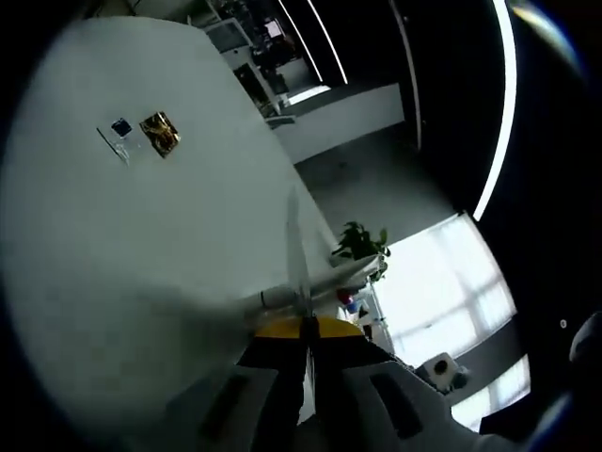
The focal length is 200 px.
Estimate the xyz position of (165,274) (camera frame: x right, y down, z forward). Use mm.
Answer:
(-131, 46, 149)

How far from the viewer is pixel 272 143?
2.872 feet

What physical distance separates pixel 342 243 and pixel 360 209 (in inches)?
79.41

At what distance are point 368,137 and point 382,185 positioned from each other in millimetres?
1381

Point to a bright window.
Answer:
(442, 282)

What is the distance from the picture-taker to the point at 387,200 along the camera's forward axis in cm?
288.9

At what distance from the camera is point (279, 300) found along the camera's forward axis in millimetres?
231

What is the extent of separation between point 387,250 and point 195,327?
117.9 centimetres

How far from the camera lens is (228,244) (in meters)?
0.28

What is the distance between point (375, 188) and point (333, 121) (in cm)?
126.4

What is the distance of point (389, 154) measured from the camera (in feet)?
10.87

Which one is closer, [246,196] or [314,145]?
[246,196]

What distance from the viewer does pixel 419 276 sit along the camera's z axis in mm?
2183

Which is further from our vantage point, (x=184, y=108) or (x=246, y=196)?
(x=246, y=196)

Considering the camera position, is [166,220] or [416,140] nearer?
[166,220]

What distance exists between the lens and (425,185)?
9.045 feet

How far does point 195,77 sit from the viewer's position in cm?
32.8

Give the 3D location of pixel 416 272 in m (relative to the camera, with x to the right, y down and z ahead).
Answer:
(1.436, 0.611, 2.225)
